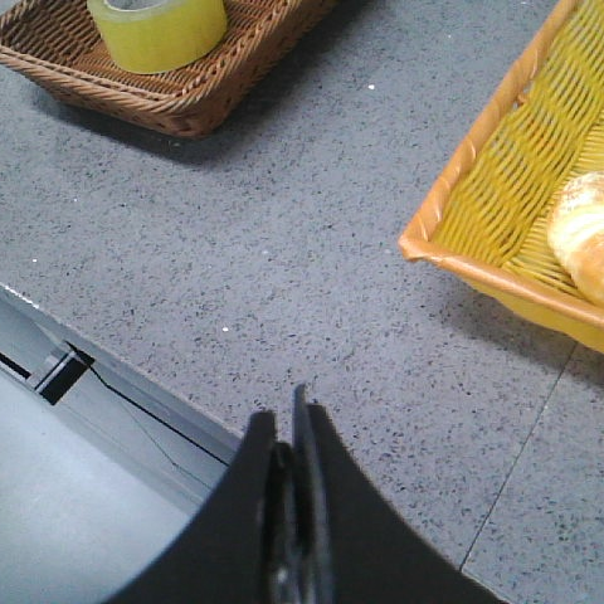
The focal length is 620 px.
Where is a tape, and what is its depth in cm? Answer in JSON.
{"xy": [151, 37], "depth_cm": 50.9}
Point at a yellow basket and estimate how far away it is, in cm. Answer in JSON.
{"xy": [590, 97], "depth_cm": 41.0}
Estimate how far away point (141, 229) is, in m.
0.447
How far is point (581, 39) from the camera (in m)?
0.408
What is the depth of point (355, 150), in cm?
45.4
